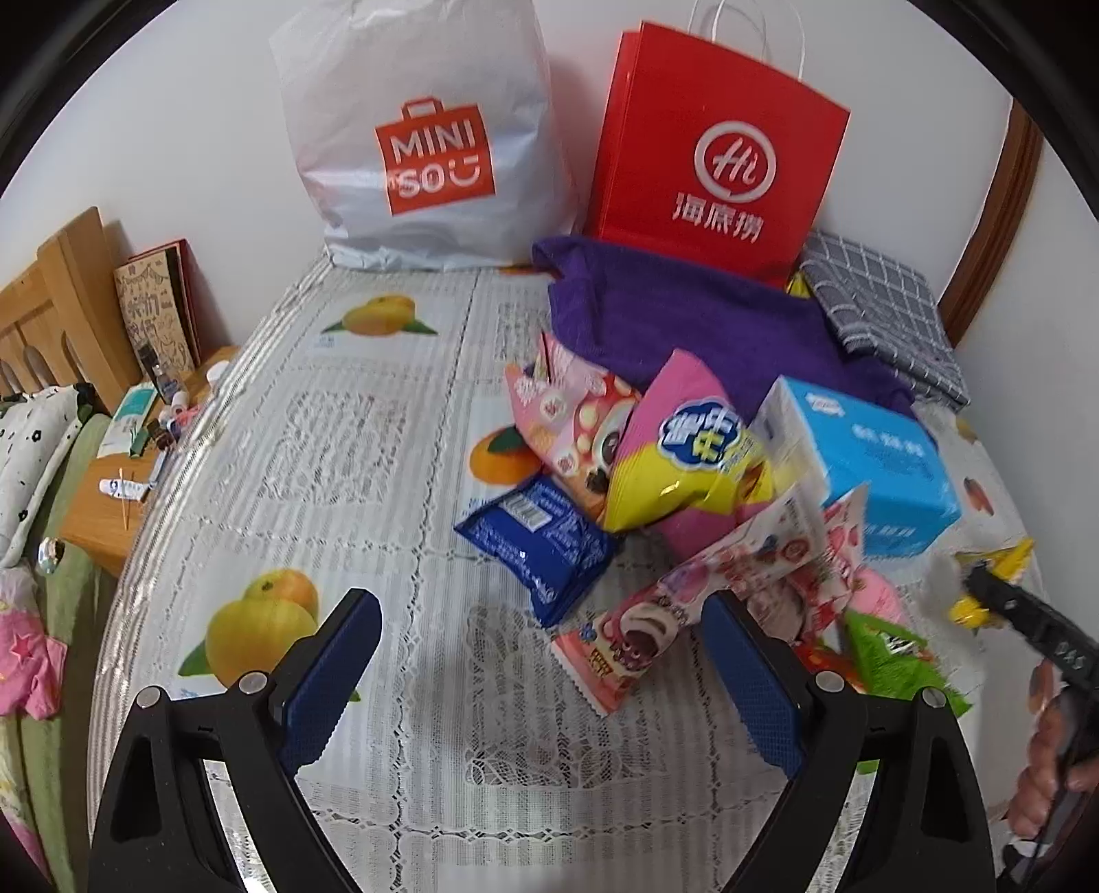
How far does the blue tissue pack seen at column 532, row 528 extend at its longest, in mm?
Around 58 mm long.

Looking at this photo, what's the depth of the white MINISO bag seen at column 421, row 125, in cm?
That's 24 cm.

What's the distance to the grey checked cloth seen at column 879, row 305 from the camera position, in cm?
That's 39 cm.

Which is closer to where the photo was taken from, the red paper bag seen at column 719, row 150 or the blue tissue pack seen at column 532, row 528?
The blue tissue pack is the nearer one.

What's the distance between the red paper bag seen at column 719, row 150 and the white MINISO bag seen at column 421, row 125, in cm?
roughly 26 cm

